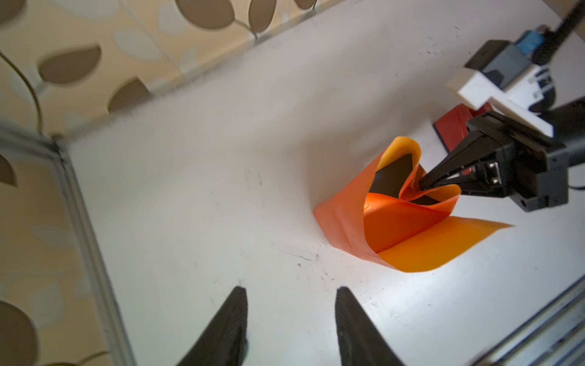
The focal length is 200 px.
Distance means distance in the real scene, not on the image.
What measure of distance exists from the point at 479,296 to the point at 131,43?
2.500 feet

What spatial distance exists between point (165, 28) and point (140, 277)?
436 mm

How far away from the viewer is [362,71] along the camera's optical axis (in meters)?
0.454

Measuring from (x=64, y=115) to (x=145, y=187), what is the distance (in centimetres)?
23.4

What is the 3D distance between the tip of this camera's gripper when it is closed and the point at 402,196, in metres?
0.205

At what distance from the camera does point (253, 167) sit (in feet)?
1.339

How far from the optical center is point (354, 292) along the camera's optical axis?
0.358 m

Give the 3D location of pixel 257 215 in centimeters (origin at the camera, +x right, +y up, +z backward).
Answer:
(-6.5, -5.9, -38.7)

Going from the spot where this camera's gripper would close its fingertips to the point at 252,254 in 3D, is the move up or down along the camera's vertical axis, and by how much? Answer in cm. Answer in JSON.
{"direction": "down", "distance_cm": 7.1}

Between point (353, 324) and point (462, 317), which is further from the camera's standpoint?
point (462, 317)

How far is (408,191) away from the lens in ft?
0.812

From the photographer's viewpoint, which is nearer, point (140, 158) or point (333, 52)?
point (140, 158)

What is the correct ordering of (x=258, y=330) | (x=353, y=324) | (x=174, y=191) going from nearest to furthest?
(x=353, y=324), (x=258, y=330), (x=174, y=191)

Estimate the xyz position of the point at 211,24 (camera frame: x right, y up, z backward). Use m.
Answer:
(-0.167, 0.309, -0.427)

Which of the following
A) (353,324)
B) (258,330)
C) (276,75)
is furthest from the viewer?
(276,75)

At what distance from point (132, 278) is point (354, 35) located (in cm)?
65.7

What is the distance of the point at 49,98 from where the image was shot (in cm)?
38.7

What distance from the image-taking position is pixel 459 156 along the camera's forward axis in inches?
9.22

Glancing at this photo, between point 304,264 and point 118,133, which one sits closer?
point 304,264

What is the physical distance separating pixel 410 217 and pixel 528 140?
0.122m

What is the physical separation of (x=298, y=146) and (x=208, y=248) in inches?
9.84

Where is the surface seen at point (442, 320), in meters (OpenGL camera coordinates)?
(0.258, -0.219, -0.347)

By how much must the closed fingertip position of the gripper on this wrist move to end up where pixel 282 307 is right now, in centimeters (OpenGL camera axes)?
(-1.5, -15.0, -25.9)

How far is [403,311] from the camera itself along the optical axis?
1.150 ft

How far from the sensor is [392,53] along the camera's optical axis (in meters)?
0.463

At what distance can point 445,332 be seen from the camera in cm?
34.3

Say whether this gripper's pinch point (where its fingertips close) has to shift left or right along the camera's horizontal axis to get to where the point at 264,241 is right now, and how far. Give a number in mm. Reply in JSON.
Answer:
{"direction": "left", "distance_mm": 49}
